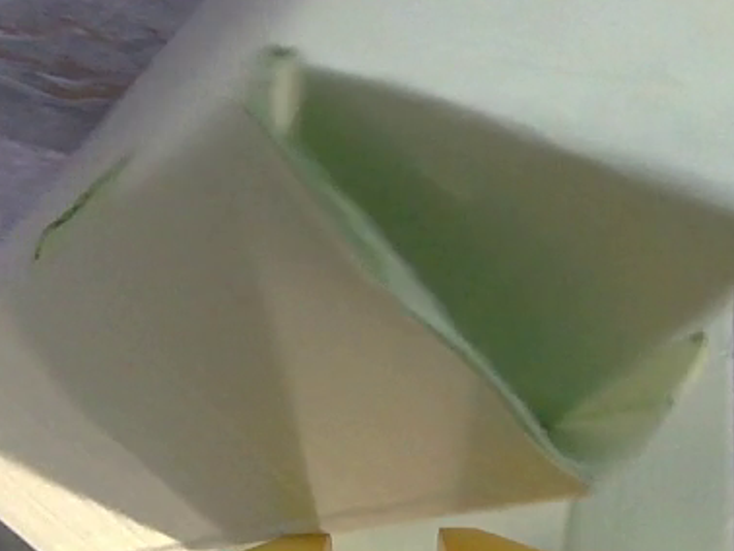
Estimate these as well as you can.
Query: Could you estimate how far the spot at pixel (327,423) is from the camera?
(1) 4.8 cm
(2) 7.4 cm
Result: (2)
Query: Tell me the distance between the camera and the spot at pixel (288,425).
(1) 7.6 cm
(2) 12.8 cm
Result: (1)
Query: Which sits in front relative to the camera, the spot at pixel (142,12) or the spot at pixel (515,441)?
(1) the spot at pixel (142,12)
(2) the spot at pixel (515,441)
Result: (2)
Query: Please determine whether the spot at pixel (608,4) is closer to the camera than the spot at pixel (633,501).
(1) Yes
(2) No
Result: (1)
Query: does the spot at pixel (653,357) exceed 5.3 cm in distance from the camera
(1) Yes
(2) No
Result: (1)
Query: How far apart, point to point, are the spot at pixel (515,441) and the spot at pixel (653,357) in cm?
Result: 1.6 cm.
